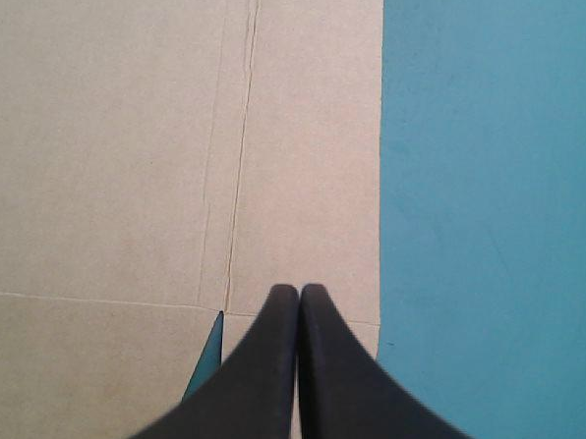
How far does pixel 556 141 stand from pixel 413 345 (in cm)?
19.9

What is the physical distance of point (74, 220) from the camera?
292 millimetres

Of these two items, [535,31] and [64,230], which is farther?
[535,31]

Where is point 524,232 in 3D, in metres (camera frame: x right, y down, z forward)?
(0.166, 0.009, 0.352)

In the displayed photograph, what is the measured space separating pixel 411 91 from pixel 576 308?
193 mm

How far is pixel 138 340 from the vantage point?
0.284m

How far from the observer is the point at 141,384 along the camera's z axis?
0.915ft

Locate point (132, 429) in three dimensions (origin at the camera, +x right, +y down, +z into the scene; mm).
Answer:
(-87, 114, 273)

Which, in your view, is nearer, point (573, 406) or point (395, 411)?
point (395, 411)

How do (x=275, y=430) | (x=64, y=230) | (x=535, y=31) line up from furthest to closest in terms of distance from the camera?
1. (x=535, y=31)
2. (x=64, y=230)
3. (x=275, y=430)

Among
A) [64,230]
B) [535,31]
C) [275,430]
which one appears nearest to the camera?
[275,430]

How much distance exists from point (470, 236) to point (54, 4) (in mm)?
326

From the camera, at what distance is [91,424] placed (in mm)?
270

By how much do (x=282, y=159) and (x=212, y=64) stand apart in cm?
8.4

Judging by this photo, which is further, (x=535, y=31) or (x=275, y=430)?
(x=535, y=31)

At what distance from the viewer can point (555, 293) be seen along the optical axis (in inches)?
13.59

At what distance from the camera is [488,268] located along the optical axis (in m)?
0.340

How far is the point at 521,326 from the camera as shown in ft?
1.097

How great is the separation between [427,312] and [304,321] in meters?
0.242

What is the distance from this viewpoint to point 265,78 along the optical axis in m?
0.341

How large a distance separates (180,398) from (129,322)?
52 millimetres

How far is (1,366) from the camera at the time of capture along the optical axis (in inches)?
10.52

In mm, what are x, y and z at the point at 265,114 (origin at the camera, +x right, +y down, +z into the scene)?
(-19, -73, 334)
